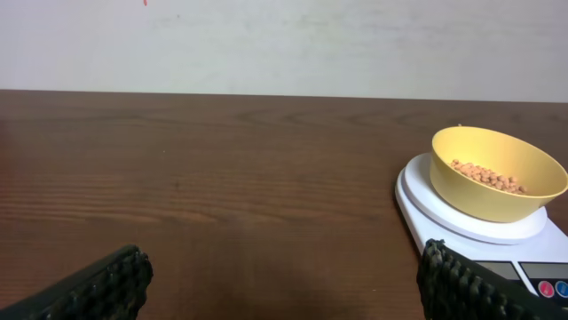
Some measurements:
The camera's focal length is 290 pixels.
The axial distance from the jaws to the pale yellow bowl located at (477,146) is twenty-four centimetres.
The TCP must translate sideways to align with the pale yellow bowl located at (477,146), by twenty-three centimetres to the right.
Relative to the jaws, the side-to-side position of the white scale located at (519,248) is twenty-two centimetres to the right.
